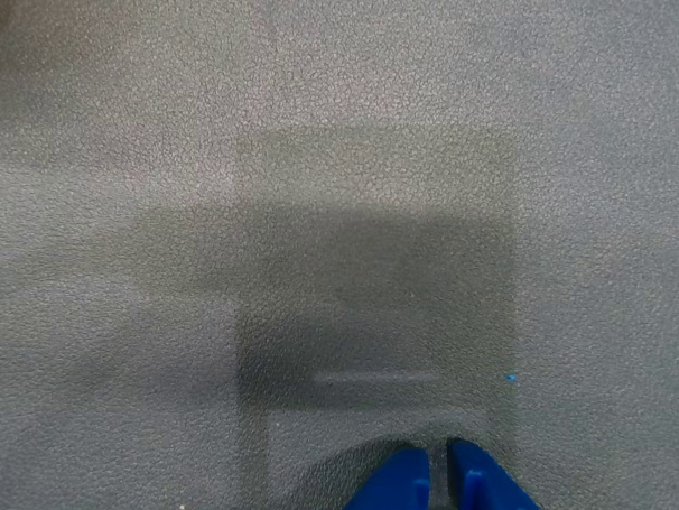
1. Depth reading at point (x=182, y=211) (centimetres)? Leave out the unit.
6
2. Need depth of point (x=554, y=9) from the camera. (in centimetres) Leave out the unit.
6
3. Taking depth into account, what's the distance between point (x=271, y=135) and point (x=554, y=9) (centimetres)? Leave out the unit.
5
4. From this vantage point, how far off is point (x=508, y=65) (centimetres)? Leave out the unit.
6
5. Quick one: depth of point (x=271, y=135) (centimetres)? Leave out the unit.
6
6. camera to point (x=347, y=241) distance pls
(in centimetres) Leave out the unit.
6
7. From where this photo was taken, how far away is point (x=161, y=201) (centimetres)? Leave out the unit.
6
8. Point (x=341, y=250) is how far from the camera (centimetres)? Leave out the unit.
6
